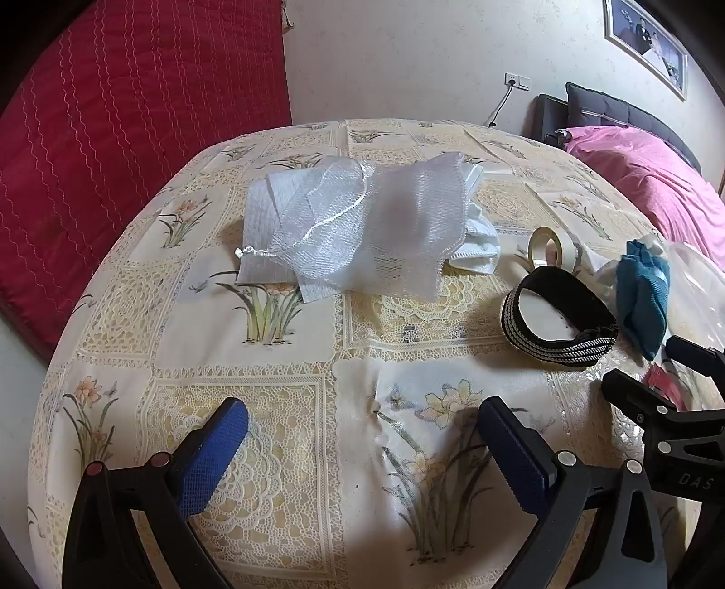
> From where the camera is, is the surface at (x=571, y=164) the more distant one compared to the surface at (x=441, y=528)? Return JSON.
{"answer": true}
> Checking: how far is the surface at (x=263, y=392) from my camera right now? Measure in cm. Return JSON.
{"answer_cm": 11.5}
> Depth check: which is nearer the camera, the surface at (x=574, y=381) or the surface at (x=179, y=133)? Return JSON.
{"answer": "surface at (x=574, y=381)"}
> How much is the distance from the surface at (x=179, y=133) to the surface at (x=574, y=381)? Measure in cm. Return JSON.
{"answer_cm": 85.7}
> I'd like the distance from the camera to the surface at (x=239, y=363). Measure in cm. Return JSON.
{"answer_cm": 12.4}
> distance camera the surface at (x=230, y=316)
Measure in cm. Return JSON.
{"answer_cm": 14.2}
